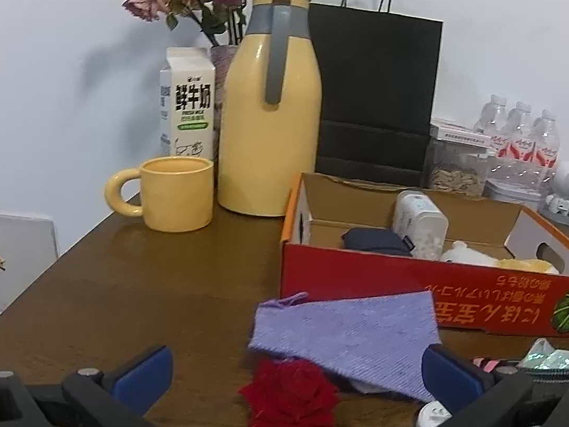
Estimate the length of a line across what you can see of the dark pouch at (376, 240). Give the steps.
Real span ≈ 8.2 cm
Edges: (341, 236), (412, 244)
Span in pixels = √((412 − 341)² + (244 − 236)²) = 71 px
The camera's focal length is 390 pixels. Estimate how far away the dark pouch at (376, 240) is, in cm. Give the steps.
Depth = focal length × real span ÷ span in pixels = 390 × 8.2 ÷ 71 = 45.0 cm
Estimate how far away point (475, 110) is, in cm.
69.6
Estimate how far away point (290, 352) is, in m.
0.253
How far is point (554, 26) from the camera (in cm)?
59.5
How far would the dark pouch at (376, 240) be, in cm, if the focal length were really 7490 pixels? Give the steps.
Depth = focal length × real span ÷ span in pixels = 7490 × 8.2 ÷ 71 = 865.0 cm
